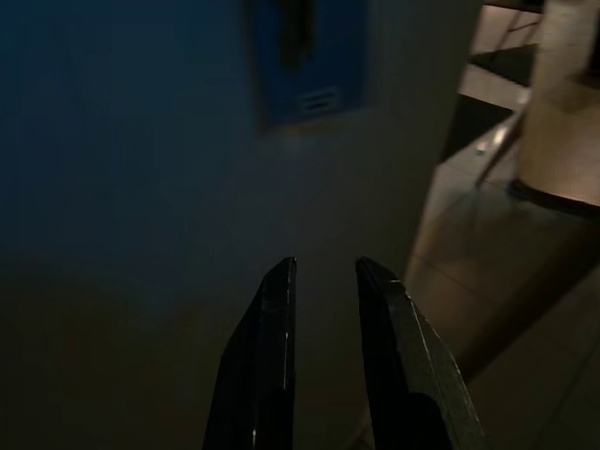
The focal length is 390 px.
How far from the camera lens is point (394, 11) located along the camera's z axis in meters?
0.21

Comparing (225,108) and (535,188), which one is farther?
(535,188)

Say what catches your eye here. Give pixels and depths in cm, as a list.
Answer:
- blue card (313, 59): 17.6 cm

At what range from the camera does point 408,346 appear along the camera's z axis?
2.98 inches

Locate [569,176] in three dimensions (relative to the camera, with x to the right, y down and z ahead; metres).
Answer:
(0.269, -0.048, 0.386)

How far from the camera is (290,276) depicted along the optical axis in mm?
100

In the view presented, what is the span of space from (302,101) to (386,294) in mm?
129

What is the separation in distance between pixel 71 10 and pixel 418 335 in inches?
5.16

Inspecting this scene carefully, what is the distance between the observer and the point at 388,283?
92 millimetres

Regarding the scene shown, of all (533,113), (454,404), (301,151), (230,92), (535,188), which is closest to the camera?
(454,404)

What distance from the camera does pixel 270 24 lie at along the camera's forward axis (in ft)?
0.53

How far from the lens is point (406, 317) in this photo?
3.23 inches

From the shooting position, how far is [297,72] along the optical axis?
17.8cm

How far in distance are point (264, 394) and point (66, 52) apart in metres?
0.12

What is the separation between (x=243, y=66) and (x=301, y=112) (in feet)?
0.13

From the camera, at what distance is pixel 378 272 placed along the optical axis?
0.10m

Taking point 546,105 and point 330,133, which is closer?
point 330,133

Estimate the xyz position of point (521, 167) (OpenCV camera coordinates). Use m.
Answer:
(0.224, -0.058, 0.393)
